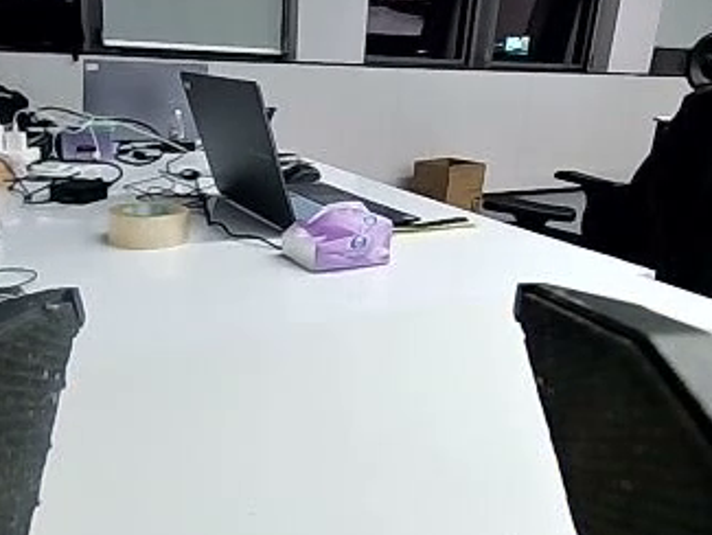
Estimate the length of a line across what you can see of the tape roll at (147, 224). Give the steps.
Actual span ≈ 10.9 cm
Edges: (108, 223), (189, 223)
Span in pixels = 189 - 108 = 81 px
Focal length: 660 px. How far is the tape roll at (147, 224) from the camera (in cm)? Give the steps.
Depth = focal length * actual span / span in pixels = 660 * 10.9 / 81 = 88.8 cm
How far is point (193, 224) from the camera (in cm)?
103.2
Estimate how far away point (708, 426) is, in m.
0.06
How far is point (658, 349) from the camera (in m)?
0.07
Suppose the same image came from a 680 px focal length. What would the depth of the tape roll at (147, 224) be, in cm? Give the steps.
Depth = focal length * actual span / span in pixels = 680 * 10.9 / 81 = 91.5 cm
